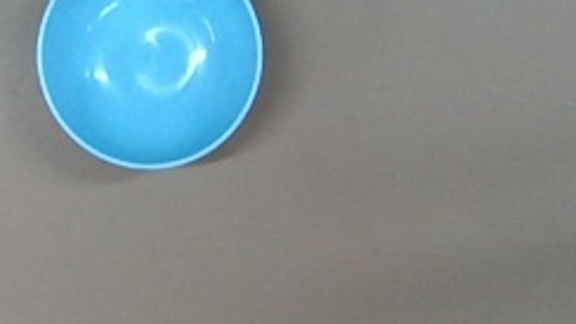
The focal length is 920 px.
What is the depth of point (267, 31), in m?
0.59
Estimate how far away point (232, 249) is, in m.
0.62
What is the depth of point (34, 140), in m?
0.61
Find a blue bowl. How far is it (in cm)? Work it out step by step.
Position in the image: (152, 46)
Opposite edges: (38, 55), (260, 55)
Apparent span = 260 - 38 = 222 px
True span ≈ 13.6 cm
Distance from the camera = focal length · true span / apparent span = 920 · 13.6 / 222 = 56.4 cm
